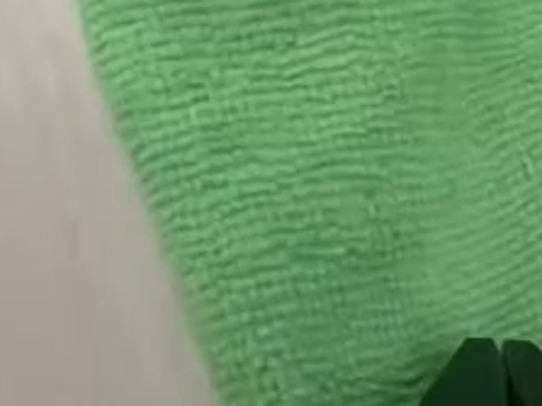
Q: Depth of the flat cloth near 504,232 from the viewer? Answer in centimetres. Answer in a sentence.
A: I'd estimate 11.5 centimetres.
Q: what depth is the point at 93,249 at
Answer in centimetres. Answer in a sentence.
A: That's 13.0 centimetres.
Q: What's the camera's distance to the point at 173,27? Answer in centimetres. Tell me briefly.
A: Roughly 12.8 centimetres.
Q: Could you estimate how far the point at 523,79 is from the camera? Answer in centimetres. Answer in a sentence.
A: That's 12.2 centimetres.
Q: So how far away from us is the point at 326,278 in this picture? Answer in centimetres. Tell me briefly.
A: 11.4 centimetres from the camera.
